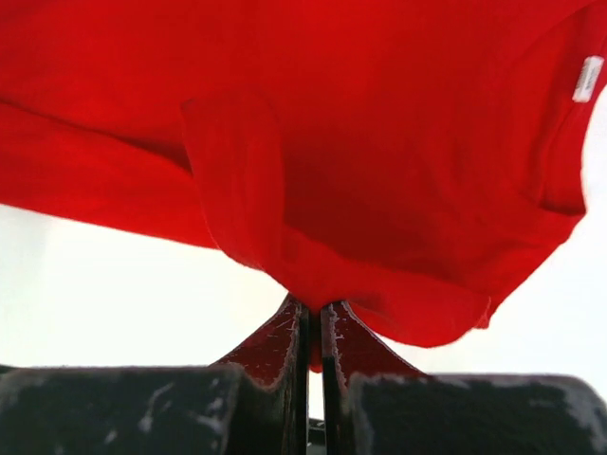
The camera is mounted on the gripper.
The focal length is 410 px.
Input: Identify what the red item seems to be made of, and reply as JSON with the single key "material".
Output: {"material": "fabric"}
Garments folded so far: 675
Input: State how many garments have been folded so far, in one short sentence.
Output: So far, 675 garments have been folded.
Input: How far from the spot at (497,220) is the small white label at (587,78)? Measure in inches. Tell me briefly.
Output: Approximately 4.3 inches.
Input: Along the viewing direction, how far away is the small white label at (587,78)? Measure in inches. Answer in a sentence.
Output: I'd say 10.1 inches.
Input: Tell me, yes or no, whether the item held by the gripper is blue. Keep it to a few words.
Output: No, it isn't
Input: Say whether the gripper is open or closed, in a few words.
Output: Closed, pinching the cloth
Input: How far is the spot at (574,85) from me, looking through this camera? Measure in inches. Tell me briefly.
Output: About 10.7 inches.
